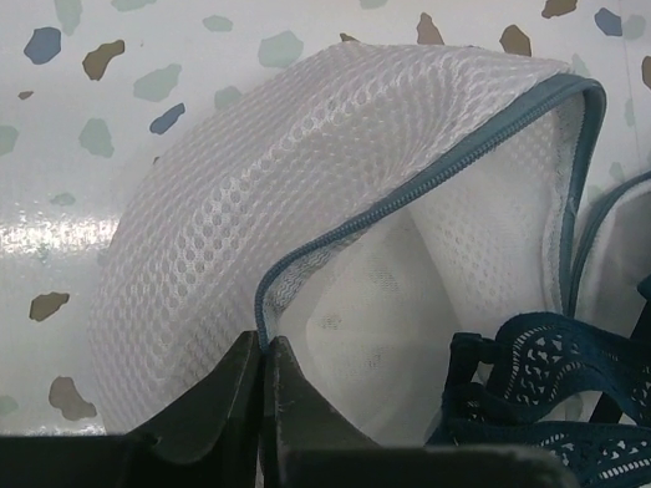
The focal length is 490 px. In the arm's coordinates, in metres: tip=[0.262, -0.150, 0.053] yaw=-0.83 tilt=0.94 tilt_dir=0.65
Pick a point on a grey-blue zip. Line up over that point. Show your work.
Grey-blue zip: at (478, 146)
Spot straight below the gripper: (256, 338)
Offset right in the image ≈ 0.057 m
Offset up in the image ≈ 0.056 m
Image right, in the arm's axes = (cos(yaw), sin(yaw)) = (cos(-0.83), sin(-0.83)) = (0.675, -0.738)
Image up, in the arm's axes = (-sin(yaw), cos(yaw)) = (0.738, 0.675)
Move = offset right · image right + offset up · image up = 0.057 · (0.675, -0.738) + 0.056 · (0.738, 0.675) = (0.080, -0.004) m
Target = tip + move = (0.262, -0.150) + (0.080, -0.004) = (0.342, -0.154) m
Length of the move = √(0.080² + (-0.004)²) = 0.080 m
Lined up before moving (within 0.02 m)? 0.080 ≥ 0.02, so no
